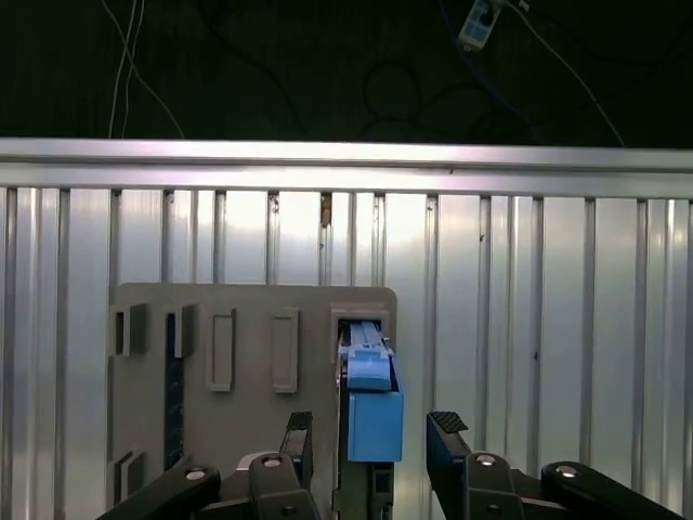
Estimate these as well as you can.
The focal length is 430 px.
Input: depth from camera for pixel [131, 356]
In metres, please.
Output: It's about 0.315 metres away.
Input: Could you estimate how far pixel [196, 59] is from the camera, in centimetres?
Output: 115.9 centimetres, roughly.
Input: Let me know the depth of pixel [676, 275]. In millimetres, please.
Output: Its depth is about 321 millimetres.
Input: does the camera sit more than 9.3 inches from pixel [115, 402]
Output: yes
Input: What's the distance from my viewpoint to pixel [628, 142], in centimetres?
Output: 112.8 centimetres.
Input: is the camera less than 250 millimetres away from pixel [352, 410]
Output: yes
